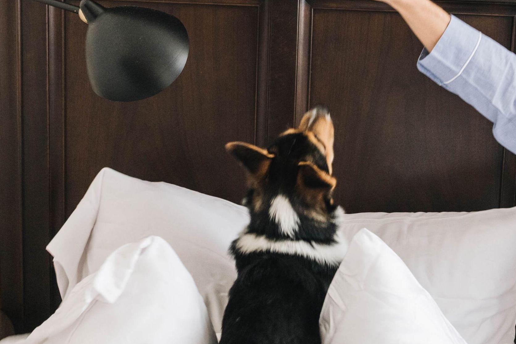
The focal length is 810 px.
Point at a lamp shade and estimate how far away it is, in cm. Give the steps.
Pixel: (132, 50)
Opposite edges: (87, 37), (183, 65)
Apparent size = √((183 − 87)² + (65 − 37)²) = 100 px
Physical size ≈ 13.5 cm
Distance = focal length × physical size ÷ apparent size = 810 × 13.5 ÷ 100 = 109.3 cm
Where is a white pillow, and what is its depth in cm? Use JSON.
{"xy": [417, 238], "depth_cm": 132.9}
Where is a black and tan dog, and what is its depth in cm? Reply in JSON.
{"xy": [274, 327], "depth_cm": 105.4}
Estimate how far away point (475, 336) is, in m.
1.30
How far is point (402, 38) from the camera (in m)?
1.46
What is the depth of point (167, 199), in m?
1.34
